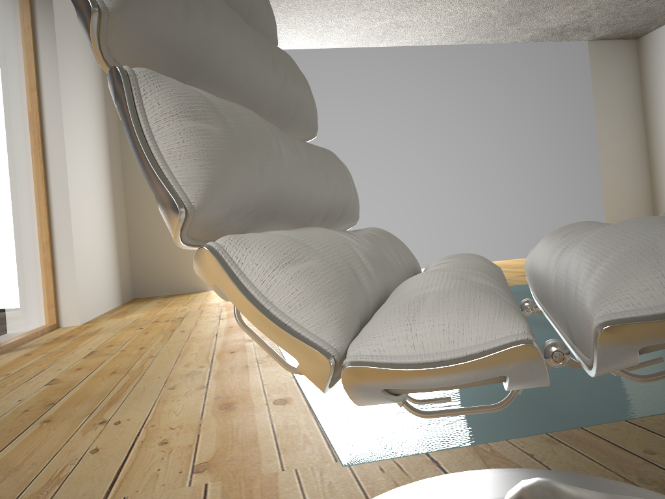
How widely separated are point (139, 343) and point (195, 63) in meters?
2.31

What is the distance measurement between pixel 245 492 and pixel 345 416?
1.25ft

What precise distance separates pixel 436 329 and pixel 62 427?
1.29 m

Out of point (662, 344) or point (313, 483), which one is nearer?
point (662, 344)

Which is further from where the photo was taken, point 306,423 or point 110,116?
point 110,116

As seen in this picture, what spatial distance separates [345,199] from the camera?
77cm

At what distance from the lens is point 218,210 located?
43 cm

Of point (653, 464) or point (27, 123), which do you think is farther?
point (27, 123)

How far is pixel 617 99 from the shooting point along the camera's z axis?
677 centimetres

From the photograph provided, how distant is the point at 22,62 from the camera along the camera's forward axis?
345 centimetres

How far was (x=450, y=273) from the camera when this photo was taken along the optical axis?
459 mm

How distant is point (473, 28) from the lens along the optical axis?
598 centimetres

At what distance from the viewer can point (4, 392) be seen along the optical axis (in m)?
1.82

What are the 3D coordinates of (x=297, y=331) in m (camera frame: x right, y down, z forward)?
(-0.02, 0.06, 0.38)

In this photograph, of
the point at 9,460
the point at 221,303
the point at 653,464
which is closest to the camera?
the point at 653,464

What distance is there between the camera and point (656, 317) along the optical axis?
320mm

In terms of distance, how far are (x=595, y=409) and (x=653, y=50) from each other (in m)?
6.77

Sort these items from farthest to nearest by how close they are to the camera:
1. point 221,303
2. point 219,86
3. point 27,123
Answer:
point 221,303 > point 27,123 > point 219,86

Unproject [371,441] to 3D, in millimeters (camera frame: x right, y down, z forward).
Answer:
(72, 392, 1080)

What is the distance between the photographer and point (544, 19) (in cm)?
588

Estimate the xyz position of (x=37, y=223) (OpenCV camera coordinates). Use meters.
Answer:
(-1.78, -0.05, 3.46)

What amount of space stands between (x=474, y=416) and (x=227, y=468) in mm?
498

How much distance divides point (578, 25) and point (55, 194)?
5.45 m
